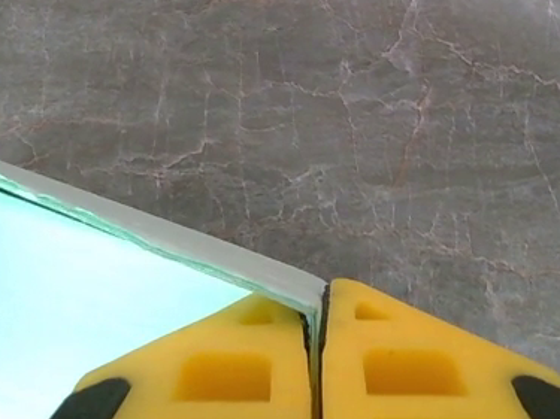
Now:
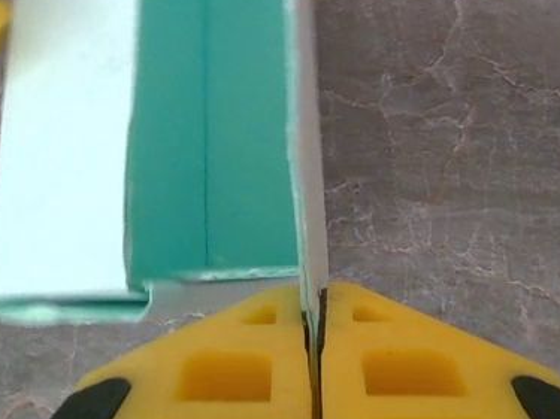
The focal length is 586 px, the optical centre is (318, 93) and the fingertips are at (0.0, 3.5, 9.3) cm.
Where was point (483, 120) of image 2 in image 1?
[440, 100]
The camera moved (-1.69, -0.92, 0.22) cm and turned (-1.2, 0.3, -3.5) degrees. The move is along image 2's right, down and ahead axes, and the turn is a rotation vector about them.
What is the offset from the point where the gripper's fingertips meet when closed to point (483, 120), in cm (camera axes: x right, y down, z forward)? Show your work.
Same point in image 1: (440, 100)
Lens distortion: small
With the camera's turn undone = (440, 100) rotated by (1.2, -0.3, 3.5) degrees = (437, 95)
Shift in x = 437 - 483 = -46 px
Pixels from centre = 437 - 318 = 119 px
Depth = (focal length * move right - pixels from centre * move ahead) / shift = (586 * (-1.69) - 119 * 0.22) / (-46) = (-990.34 - 26.18) / (-46) = -1016.52 / (-46) = 22.1 cm
Right of the camera = (x - centre x) * depth / focal length = (483 - 318) * 22.1 / 586 = 6.2 cm
Down from the camera = (y - centre y) * depth / focal length = (120 - 93) * 22.1 / 586 = 1.0 cm
From the fingertips = (right, down, depth) - fingertips = (6.2, 1.0, 22.1) - (0.0, 3.5, 9.3) = (6.2, -2.5, 12.8) cm
Is that point where the fingertips would close? no
